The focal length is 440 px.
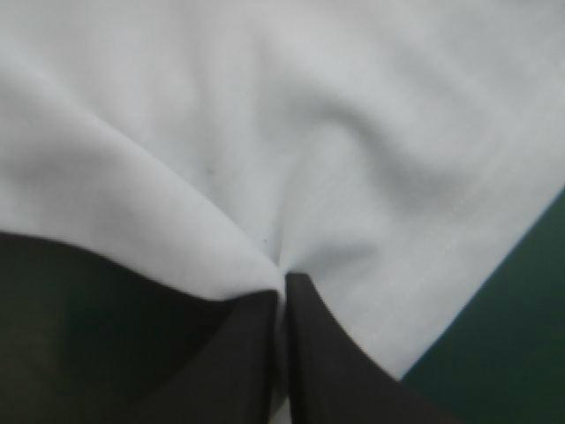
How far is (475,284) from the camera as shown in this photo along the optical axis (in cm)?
12.8

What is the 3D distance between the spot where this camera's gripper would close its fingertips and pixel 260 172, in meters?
0.037

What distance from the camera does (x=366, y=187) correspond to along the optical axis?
0.416 feet

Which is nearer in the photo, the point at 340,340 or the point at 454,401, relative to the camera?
the point at 340,340

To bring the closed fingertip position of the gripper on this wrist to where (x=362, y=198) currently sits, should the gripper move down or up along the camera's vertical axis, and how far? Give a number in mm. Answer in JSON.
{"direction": "up", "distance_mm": 29}

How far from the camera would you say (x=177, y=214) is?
116mm

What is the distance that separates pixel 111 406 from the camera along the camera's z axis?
0.381 ft

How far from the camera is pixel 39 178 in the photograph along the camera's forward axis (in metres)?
0.115

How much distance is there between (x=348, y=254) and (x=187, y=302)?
0.046 meters

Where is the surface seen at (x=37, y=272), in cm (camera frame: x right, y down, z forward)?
(-6.3, 2.1, 11.5)

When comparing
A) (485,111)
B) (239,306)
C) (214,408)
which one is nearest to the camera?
(214,408)

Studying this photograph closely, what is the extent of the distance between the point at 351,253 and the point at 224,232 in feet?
0.120

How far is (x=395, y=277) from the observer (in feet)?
0.413

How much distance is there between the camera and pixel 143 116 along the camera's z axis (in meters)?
0.120

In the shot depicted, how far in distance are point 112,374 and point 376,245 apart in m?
0.080

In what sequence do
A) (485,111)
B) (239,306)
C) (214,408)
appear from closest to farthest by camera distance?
(214,408) < (239,306) < (485,111)

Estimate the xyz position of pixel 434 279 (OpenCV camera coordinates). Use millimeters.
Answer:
(45, 26, 125)

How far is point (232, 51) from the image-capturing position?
124mm

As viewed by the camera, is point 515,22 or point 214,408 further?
point 515,22

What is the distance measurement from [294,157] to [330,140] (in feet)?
0.038

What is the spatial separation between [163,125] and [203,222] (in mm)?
29

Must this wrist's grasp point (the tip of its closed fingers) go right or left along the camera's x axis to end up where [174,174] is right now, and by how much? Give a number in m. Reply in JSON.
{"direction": "left", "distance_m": 0.030}

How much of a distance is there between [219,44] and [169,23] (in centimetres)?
1.5

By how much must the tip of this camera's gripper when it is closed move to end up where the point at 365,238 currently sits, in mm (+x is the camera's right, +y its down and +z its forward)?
(23, -18, 4)

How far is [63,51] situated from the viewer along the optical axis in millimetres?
118

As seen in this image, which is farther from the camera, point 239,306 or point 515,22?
point 515,22

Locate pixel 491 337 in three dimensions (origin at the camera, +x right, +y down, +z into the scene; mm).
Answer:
(62, 43, 129)
